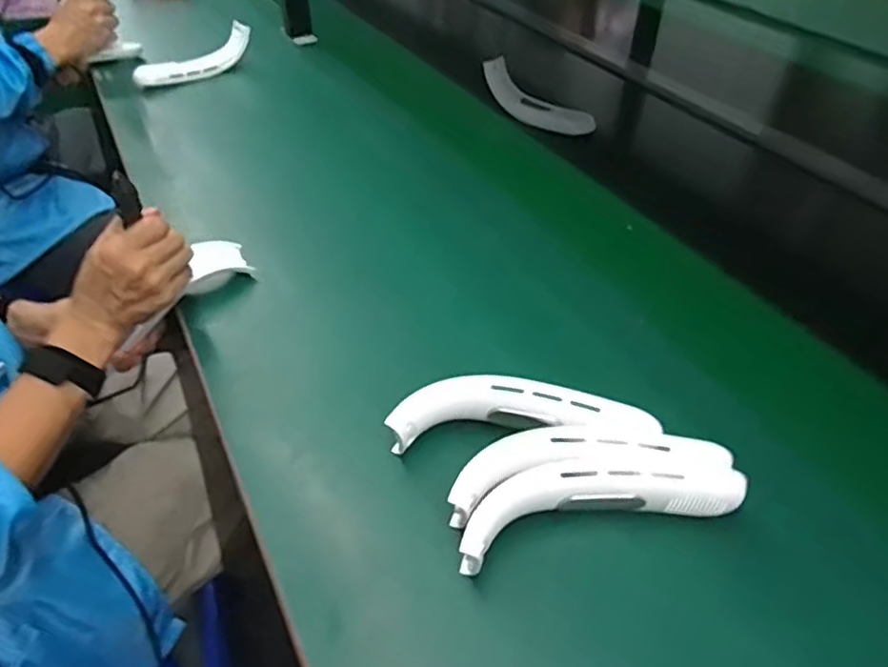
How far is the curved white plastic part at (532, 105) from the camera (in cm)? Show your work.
Endpoints: (482, 63), (590, 134)
Physical span ≈ 19.4 cm
Span in the image = √((590 − 482)² + (134 − 63)²) = 129 px
Focal length ≈ 640 px
Distance from the camera = focal length × physical span / span in the image = 640 × 19.4 / 129 = 96.2 cm
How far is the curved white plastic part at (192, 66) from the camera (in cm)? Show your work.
Endpoints: (134, 83), (250, 28)
Physical span ≈ 21.6 cm
Span in the image = √((250 − 134)² + (83 − 28)²) = 128 px
Distance from the camera = focal length × physical span / span in the image = 640 × 21.6 / 128 = 108.0 cm
